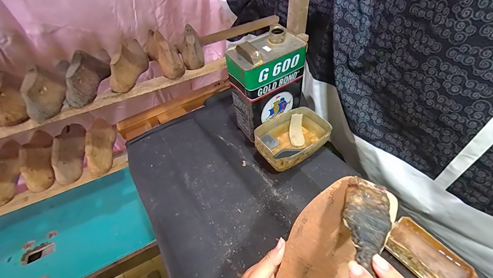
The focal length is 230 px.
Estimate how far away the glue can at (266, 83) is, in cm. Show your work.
Edges: (254, 38), (254, 141)
Actual size ≈ 26.2 cm
Size in the image = 141 − 38 = 103 px
Depth = focal length × actual size ÷ size in the image = 230 × 26.2 ÷ 103 = 58.5 cm
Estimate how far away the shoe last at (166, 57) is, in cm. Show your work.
Edges: (148, 30), (182, 75)
Actual size ≈ 13.9 cm
Size in the image = √((182 − 148)² + (75 − 30)²) = 56 px
Depth = focal length × actual size ÷ size in the image = 230 × 13.9 ÷ 56 = 57.1 cm
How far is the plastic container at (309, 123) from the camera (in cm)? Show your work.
Edges: (262, 156), (324, 119)
Actual size ≈ 18.8 cm
Size in the image = √((324 − 262)² + (156 − 119)²) = 72 px
Depth = focal length × actual size ÷ size in the image = 230 × 18.8 ÷ 72 = 60.1 cm
